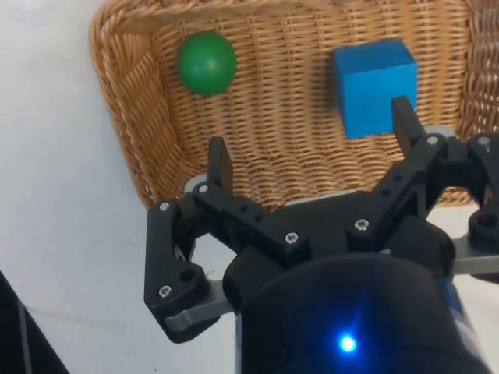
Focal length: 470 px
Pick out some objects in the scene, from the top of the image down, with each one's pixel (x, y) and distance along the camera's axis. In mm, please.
1. green ball: [207, 61], 332 mm
2. blue cube: [369, 75], 323 mm
3. wicker basket: [280, 124], 401 mm

